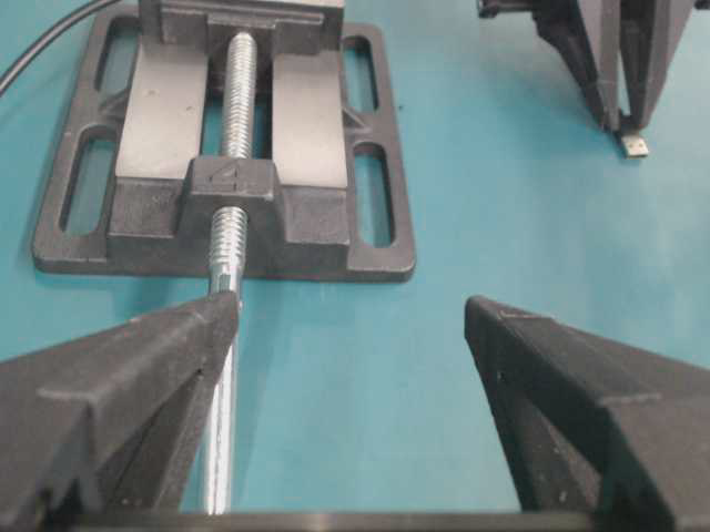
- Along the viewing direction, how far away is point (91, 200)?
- I'd estimate 31.1 cm.
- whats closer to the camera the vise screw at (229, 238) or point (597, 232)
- The vise screw at (229, 238) is nearer.
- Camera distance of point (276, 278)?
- I'd estimate 29.1 cm.
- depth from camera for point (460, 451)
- It's about 25.8 cm away.
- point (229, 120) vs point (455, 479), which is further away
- Point (229, 120).
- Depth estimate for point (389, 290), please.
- It's roughly 29.7 cm from the lens.
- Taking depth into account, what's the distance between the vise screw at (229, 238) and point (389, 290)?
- About 7.9 cm.
